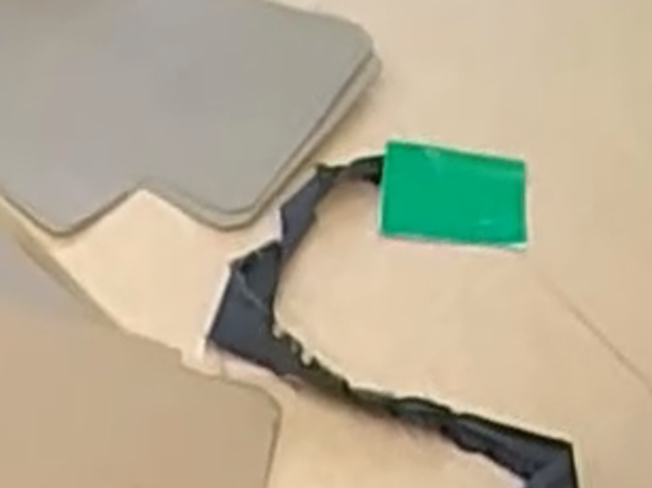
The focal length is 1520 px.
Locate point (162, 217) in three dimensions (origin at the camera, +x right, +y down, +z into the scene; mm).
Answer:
(-66, -11, 608)

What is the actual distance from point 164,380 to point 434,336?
10.4cm

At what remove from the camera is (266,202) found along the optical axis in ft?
2.00

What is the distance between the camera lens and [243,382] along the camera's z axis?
56.5cm

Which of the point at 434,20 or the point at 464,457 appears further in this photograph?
the point at 434,20

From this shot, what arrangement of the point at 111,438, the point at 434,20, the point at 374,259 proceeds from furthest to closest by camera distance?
the point at 434,20 → the point at 374,259 → the point at 111,438

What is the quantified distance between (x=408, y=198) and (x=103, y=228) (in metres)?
0.12

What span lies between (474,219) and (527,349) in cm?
6.2

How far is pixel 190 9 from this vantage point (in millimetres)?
662

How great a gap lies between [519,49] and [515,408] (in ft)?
0.74

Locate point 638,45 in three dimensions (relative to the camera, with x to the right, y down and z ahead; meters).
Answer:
(0.150, -0.096, 0.734)

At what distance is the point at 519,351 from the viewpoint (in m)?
0.58

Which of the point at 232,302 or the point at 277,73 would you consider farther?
the point at 277,73

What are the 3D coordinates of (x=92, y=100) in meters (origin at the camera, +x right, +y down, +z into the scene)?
(-0.098, -0.060, 0.631)

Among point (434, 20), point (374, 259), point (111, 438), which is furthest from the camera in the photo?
point (434, 20)

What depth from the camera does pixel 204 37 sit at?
65.2 cm

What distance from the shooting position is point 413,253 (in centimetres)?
60.8

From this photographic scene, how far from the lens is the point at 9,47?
2.107 feet

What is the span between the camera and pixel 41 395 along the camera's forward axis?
554 millimetres

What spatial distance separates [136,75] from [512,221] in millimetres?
169

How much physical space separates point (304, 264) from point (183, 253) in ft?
0.16

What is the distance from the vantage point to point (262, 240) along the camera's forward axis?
599 millimetres
